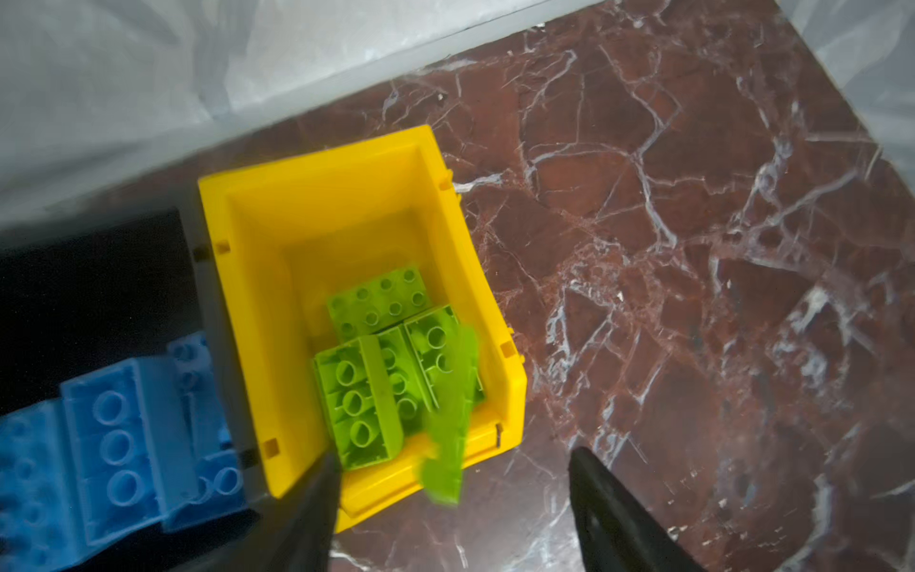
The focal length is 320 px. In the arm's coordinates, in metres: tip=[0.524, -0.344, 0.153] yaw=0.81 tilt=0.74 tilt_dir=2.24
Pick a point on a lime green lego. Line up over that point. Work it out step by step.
Lime green lego: pixel (360, 406)
Going straight down, the gripper lands at: (433, 421)
Error right in the image ≈ -0.043 m
Error up in the image ≈ 0.009 m
Image right, in the arm's axes = (cos(yaw), sin(yaw)) = (cos(0.81), sin(0.81)) = (0.689, 0.724)
Image up, in the arm's axes = (-sin(yaw), cos(yaw)) = (-0.724, 0.689)
Move = error right × image right + error up × image up = -0.043 × (0.689, 0.724) + 0.009 × (-0.724, 0.689) = (-0.036, -0.025) m
Target = tip + move = (0.524, -0.344) + (-0.036, -0.025) = (0.488, -0.369) m
Length of the move = √((-0.036)² + (-0.025)²) = 0.044 m
Lined up before the move (within 0.02 m)? 0.044 ≥ 0.02, so no
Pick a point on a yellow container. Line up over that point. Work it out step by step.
Yellow container: pixel (316, 221)
Going straight down, the gripper lands at: (433, 421)
Error right in the image ≈ -0.078 m
Error up in the image ≈ 0.116 m
Image right, in the arm's axes = (cos(yaw), sin(yaw)) = (cos(0.81), sin(0.81)) = (0.689, 0.724)
Image up, in the arm's axes = (-sin(yaw), cos(yaw)) = (-0.724, 0.689)
Move = error right × image right + error up × image up = -0.078 × (0.689, 0.724) + 0.116 × (-0.724, 0.689) = (-0.138, 0.023) m
Target = tip + move = (0.524, -0.344) + (-0.138, 0.023) = (0.386, -0.321) m
Length of the move = √((-0.138)² + 0.023²) = 0.140 m
Lined up before the move (within 0.02 m)? 0.140 ≥ 0.02, so no
